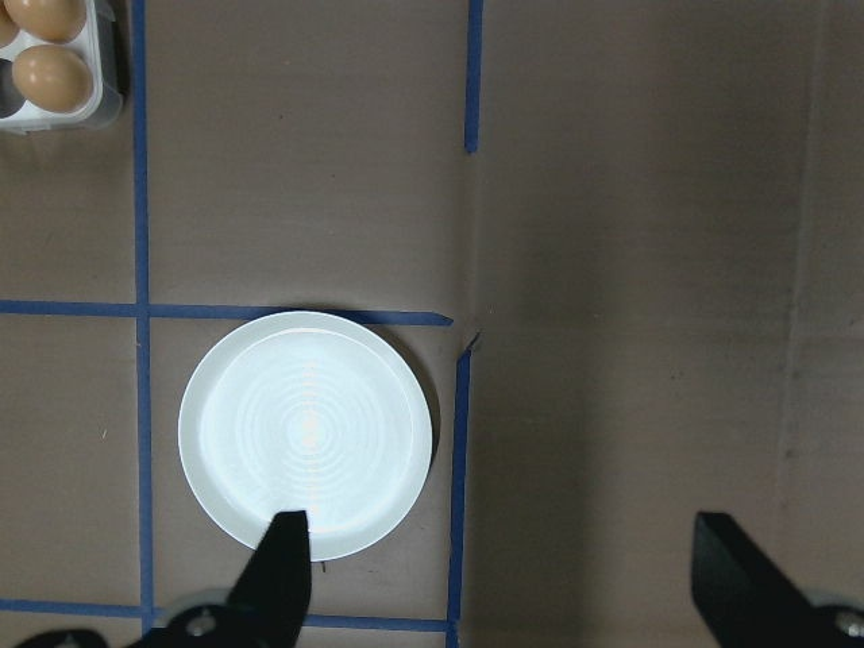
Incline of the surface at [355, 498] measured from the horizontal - 2°
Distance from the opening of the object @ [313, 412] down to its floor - 1 centimetre
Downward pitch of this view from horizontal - 84°
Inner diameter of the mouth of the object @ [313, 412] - 17 centimetres
